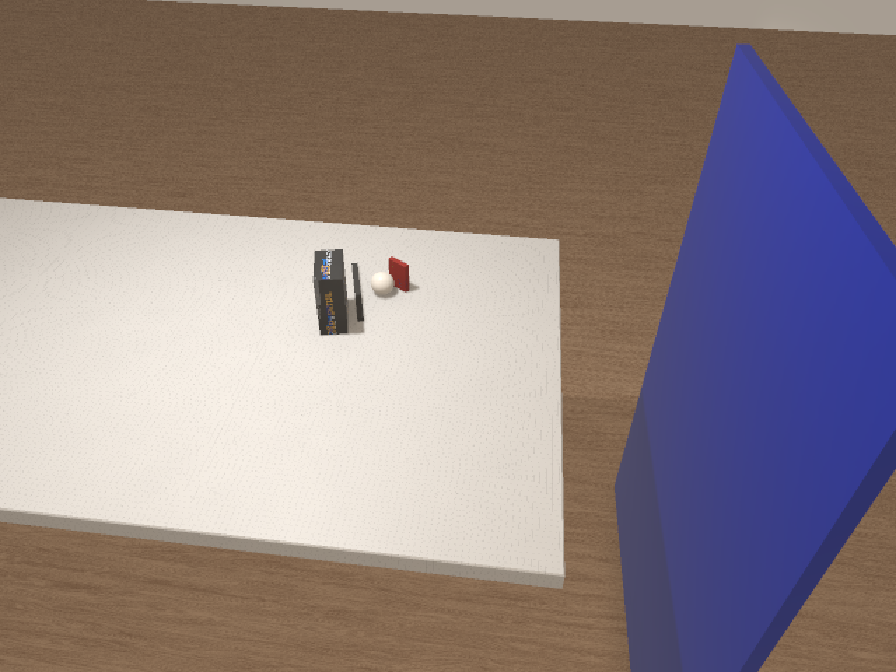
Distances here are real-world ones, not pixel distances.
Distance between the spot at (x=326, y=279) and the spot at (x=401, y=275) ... 176 mm
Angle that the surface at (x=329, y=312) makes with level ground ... 90 deg
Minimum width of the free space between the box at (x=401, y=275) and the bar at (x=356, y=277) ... 52 mm
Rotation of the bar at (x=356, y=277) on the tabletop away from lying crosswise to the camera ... 81 deg
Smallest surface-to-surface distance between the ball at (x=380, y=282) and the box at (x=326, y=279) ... 45 mm
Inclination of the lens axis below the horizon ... 40 deg
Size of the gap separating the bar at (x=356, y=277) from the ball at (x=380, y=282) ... 20 mm
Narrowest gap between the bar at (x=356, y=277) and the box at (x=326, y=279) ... 13 mm
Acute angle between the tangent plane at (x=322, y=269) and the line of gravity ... 90 deg
